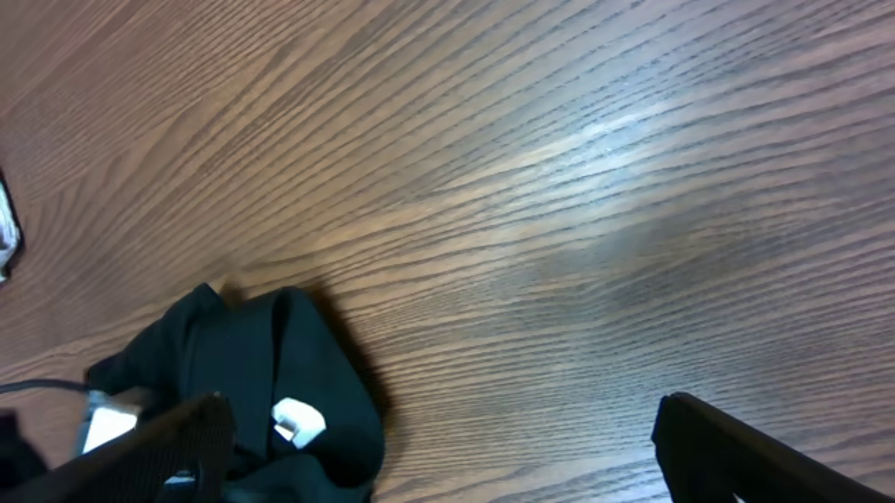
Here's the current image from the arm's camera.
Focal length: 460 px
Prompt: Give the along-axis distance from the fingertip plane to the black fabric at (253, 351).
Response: 5.7 in

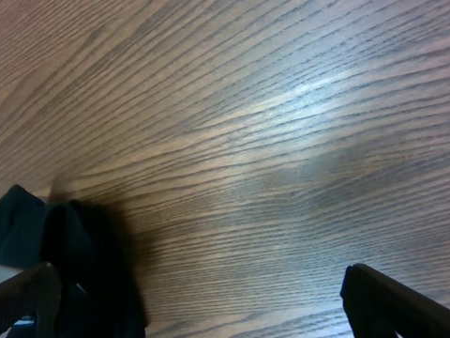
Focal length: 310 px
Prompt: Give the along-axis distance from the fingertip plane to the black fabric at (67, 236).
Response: 5.5 in

